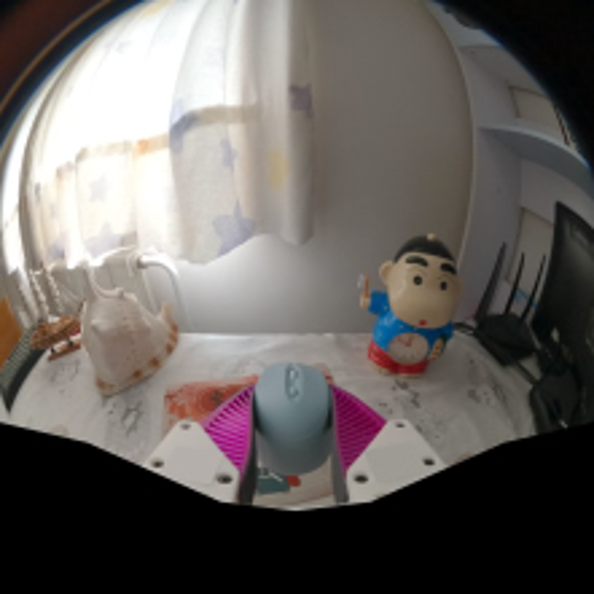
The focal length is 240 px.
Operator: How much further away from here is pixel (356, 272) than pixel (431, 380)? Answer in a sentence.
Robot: My estimate is 30.2 centimetres.
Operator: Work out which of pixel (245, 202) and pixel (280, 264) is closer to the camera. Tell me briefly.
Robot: Pixel (245, 202).
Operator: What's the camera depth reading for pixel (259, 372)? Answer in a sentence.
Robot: I'd estimate 36.1 centimetres.
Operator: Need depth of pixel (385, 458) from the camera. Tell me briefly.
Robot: Estimated at 6.9 centimetres.
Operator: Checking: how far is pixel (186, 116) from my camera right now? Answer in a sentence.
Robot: It's 30.5 centimetres away.
